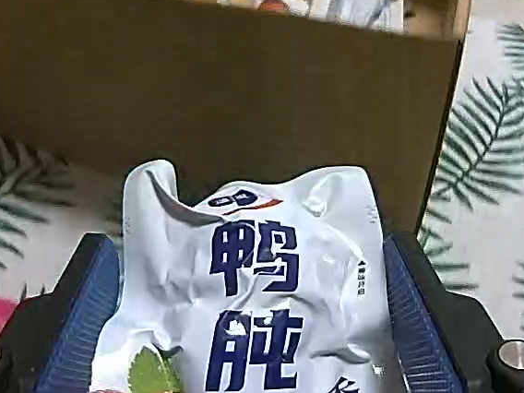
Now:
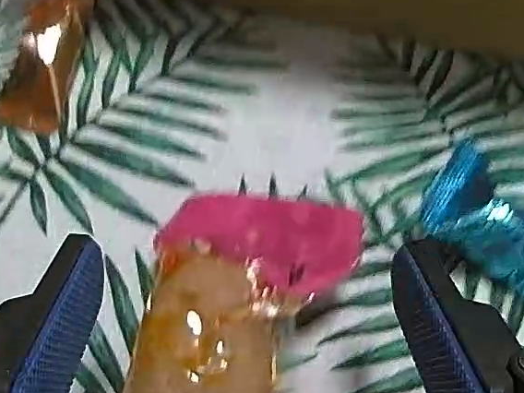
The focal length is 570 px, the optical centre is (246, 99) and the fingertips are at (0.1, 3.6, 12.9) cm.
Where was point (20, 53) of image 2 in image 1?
out of view
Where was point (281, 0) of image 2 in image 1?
[90, 147]
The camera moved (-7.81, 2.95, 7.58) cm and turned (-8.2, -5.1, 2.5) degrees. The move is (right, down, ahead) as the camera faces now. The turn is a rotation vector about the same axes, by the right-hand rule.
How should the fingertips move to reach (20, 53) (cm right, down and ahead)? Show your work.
Match in image 1: out of view, so can't triangulate
Depth by eye ~ 22.9 cm
Right of the camera ~ -9.6 cm
Down from the camera ~ -2.0 cm
Offset = (right, down, depth) - fingertips = (-9.6, -2.0, 22.9) - (0.1, 3.6, 12.9) = (-9.7, -5.6, 10.0) cm
Would closing now pinch that exact spot? no
